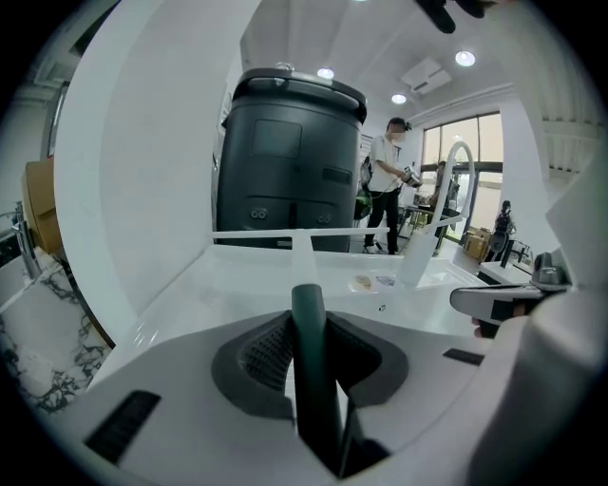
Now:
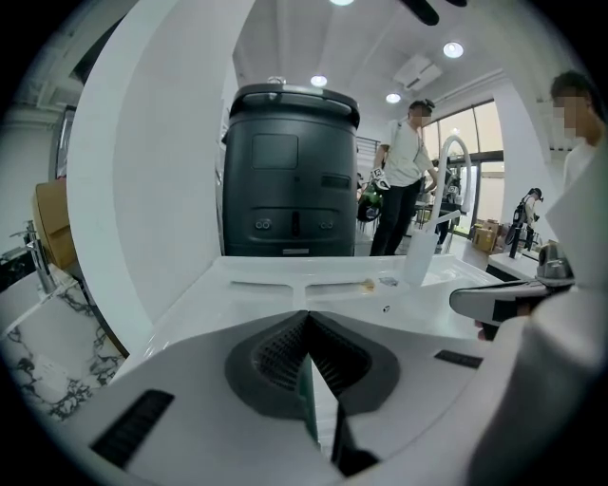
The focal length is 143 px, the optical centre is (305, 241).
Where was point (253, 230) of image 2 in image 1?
[248, 219]
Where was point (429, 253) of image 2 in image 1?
[428, 255]
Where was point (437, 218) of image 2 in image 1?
[438, 222]
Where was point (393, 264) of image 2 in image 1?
[390, 263]
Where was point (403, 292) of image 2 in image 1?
[398, 292]
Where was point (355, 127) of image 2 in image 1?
[361, 122]
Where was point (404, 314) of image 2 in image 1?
[398, 314]
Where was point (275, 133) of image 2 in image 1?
[279, 120]
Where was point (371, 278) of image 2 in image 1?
[368, 276]
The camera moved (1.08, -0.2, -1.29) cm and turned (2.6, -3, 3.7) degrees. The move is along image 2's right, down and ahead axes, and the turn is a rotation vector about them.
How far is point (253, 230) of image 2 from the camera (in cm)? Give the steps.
Same point in image 1: (248, 219)
Lens distortion: small
Corrected for the turn = (248, 219) rotated by (-2.6, 3, -3.7) degrees = (256, 229)
Parallax in x = 256 - 253 = 3 px, too small to triangulate
Estimated depth: about 48.8 cm
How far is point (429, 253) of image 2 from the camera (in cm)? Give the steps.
Same point in image 1: (428, 255)
Lens distortion: too large to triangulate
Estimated depth: about 24.1 cm
